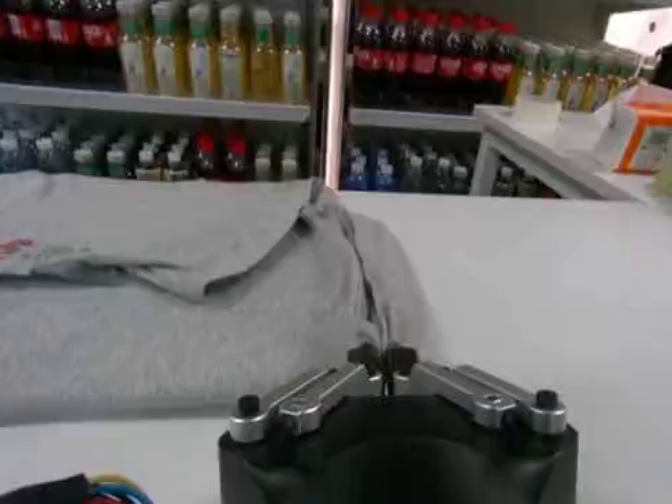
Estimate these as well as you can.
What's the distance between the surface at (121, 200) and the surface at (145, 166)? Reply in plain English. The segment joining the surface at (121, 200) and the surface at (145, 166) has a length of 83.0 centimetres.
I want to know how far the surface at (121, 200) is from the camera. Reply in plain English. The distance between the lens and the surface at (121, 200) is 40.7 centimetres.
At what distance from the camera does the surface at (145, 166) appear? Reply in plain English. The surface at (145, 166) appears at a camera distance of 116.9 centimetres.
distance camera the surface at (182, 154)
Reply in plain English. From where the picture was taken, the surface at (182, 154) is about 121.8 centimetres away.
